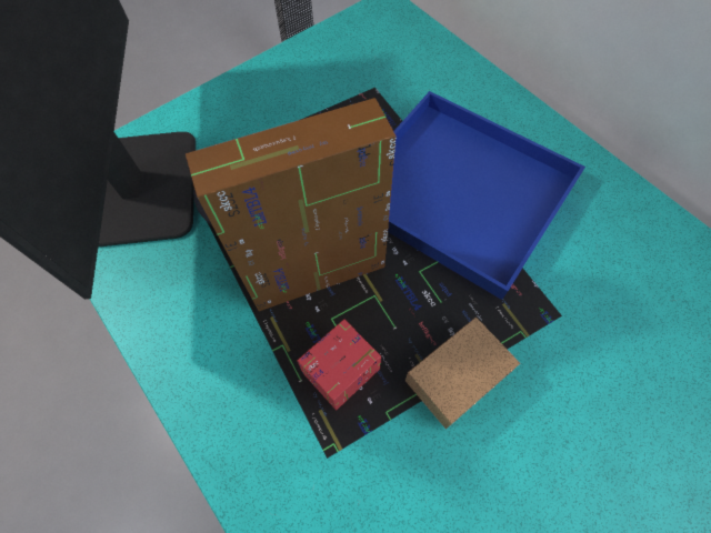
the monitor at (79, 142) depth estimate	60.6 cm
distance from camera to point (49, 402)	154.9 cm
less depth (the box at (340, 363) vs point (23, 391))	The box at (340, 363)
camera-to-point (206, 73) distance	220.4 cm
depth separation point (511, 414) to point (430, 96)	22.0 cm
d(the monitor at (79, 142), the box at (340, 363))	43.2 cm
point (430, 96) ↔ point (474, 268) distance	35.0 cm
